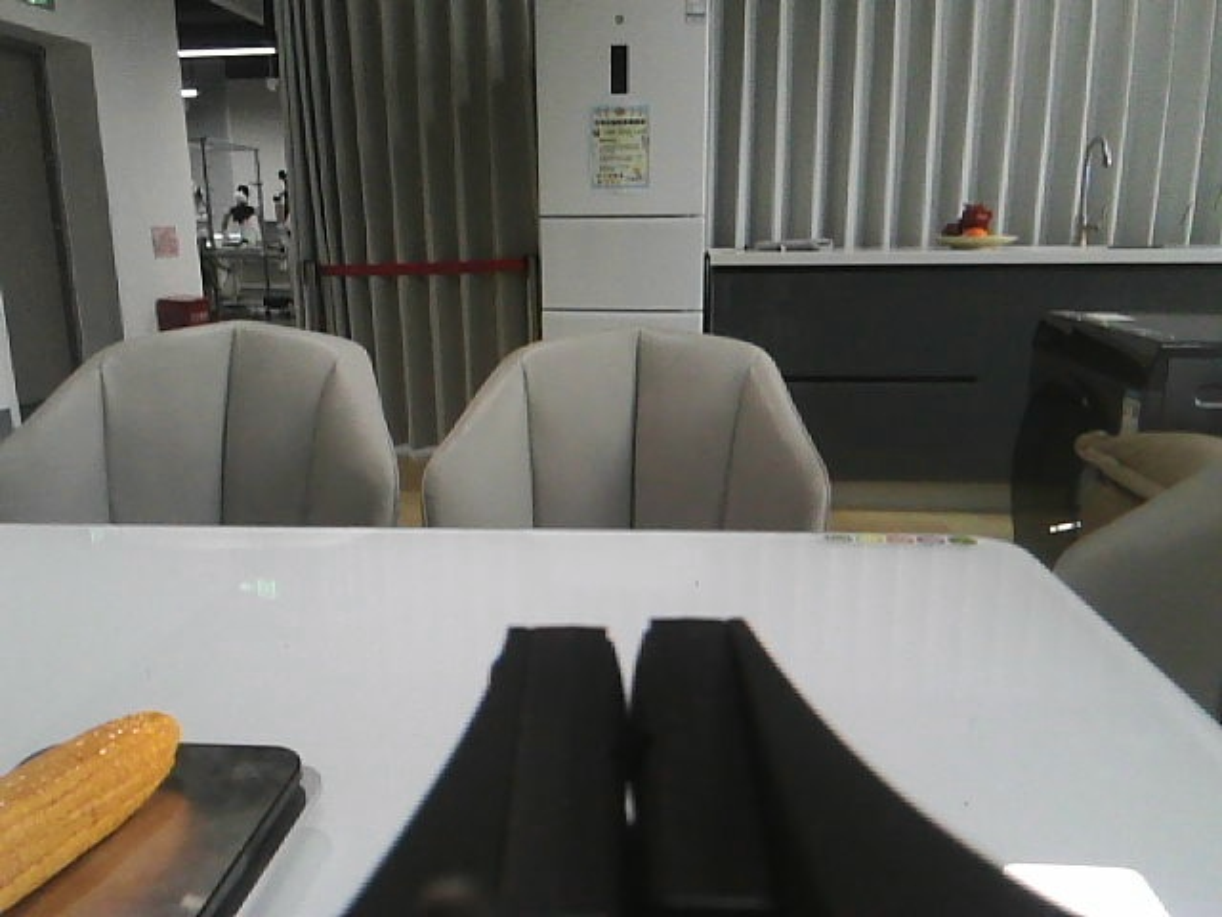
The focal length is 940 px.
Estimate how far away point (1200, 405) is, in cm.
166.9
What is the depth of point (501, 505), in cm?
116.9
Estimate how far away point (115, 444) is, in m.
1.20
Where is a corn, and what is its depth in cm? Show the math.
Position in the image: (83, 788)
Edge pixels: (42, 754), (103, 837)
Apparent span = sqrt((103 - 42)^2 + (837 - 754)^2) = 103 px
Physical span ≈ 4.2 cm
Distance = focal length * physical span / apparent span = 940 * 4.2 / 103 = 38.3 cm
